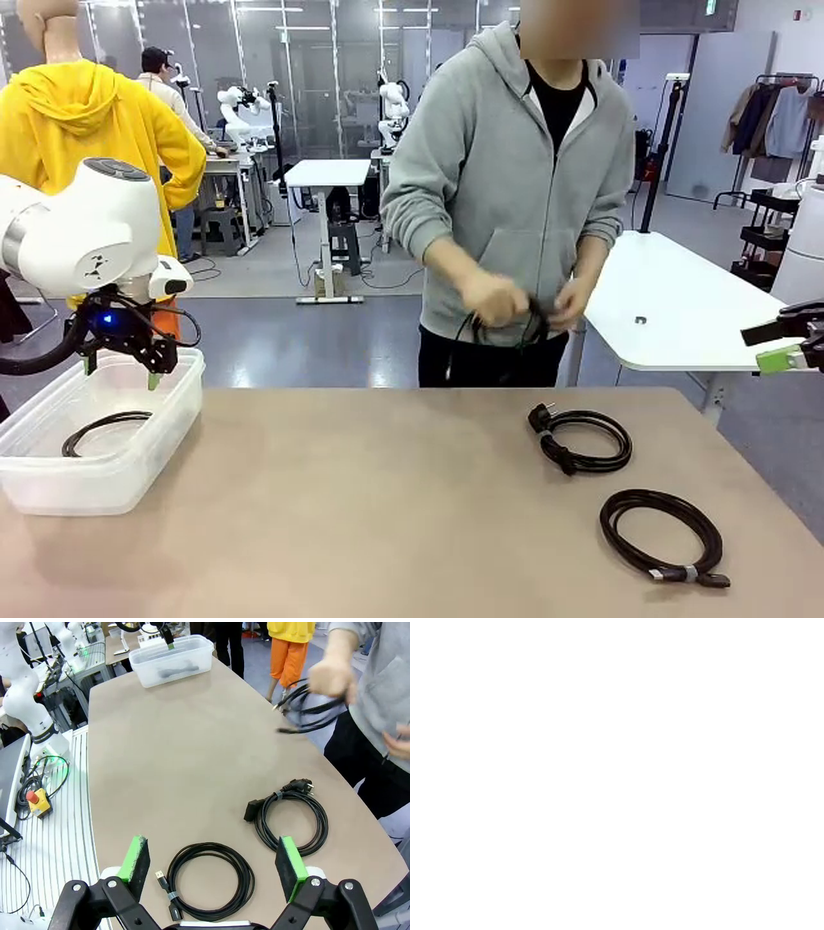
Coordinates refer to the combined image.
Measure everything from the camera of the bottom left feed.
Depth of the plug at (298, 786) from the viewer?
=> 478 mm
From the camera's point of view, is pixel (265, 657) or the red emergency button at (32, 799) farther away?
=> pixel (265, 657)
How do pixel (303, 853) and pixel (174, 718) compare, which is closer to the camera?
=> pixel (303, 853)
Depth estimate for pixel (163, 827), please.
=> 478 mm
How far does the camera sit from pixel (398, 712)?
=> 405 mm
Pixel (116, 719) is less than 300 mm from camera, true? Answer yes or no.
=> no
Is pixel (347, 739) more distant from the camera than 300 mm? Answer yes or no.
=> yes
